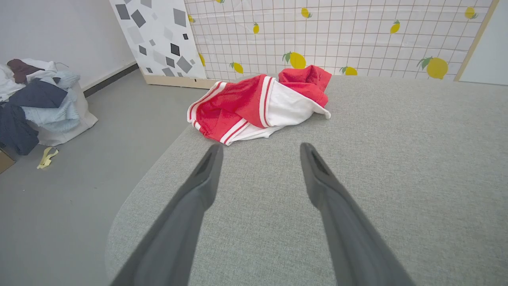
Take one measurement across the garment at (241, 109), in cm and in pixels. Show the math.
Real size ≈ 24.8 cm
Endpoints: (187, 120), (325, 94)
Size in pixels = sqrt((325 - 187)^2 + (120 - 94)^2) = 140 px
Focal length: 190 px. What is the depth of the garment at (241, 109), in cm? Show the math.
Depth = focal length * real size / size in pixels = 190 * 24.8 / 140 = 33.7 cm
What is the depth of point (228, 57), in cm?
108.9
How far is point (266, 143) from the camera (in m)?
0.31
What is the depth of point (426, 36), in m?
0.73
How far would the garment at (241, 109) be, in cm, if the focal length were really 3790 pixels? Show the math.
Depth = focal length * real size / size in pixels = 3790 * 24.8 / 140 = 671.4 cm
